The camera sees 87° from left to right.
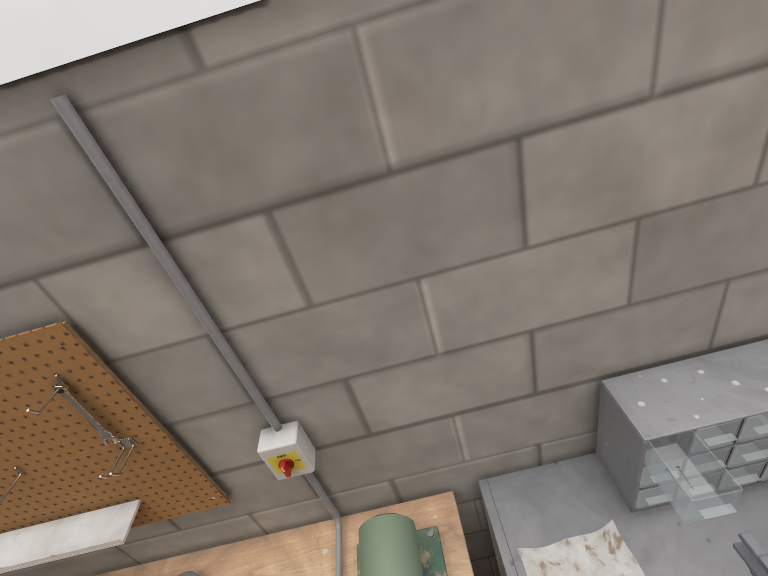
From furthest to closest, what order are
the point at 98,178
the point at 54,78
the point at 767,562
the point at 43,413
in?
the point at 43,413
the point at 767,562
the point at 98,178
the point at 54,78

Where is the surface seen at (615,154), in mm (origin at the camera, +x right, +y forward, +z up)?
(364, 638, 210)

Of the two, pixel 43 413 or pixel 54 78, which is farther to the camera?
pixel 43 413

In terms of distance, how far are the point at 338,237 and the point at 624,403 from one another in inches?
27.80

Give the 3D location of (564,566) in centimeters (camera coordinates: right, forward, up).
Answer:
(40.7, 91.6, -62.9)

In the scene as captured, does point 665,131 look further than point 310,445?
No

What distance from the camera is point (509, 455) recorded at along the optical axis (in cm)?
107.3

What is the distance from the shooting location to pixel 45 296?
2.233 ft

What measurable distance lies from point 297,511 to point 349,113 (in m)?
1.046

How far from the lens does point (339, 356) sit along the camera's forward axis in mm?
819

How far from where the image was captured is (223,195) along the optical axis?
0.615m

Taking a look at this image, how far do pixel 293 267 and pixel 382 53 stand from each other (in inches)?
13.88

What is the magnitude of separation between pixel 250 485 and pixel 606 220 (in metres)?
1.012

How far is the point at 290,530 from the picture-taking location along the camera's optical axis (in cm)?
116.3

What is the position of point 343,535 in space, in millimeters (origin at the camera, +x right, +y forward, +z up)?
(-111, 1114, -680)

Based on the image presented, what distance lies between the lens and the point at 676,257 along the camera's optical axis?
2.502ft

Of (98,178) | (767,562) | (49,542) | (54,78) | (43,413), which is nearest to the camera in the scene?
(54,78)

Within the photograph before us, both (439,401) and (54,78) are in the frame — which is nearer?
(54,78)

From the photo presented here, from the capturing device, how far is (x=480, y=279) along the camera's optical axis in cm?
74.7

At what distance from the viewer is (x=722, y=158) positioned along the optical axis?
66.0cm

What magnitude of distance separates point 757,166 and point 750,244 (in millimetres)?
164

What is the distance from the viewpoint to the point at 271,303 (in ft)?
2.403

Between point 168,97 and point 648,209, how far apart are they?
30.20 inches
